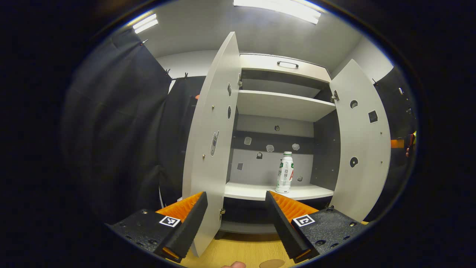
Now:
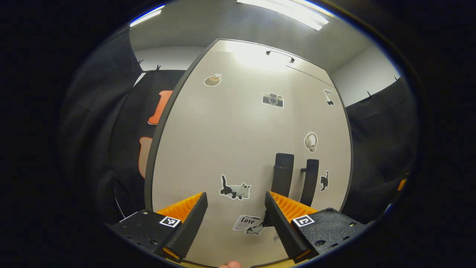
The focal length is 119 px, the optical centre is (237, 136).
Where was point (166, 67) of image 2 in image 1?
[191, 74]
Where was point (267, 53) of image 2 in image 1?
[278, 63]
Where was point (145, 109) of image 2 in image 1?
[184, 113]
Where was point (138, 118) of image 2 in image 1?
[179, 120]
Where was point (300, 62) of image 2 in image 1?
[303, 66]
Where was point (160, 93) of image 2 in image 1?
[196, 97]
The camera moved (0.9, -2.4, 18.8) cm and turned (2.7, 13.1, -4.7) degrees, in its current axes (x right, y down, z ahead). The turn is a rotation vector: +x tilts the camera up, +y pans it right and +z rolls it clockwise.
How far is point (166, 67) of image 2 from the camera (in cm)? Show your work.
In image 1: (191, 74)
Lens distortion: too large to triangulate
Depth by eye ≈ 75.2 cm
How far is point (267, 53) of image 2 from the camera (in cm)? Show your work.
In image 1: (278, 63)
Lens distortion: too large to triangulate
Depth by eye ≈ 31.0 cm
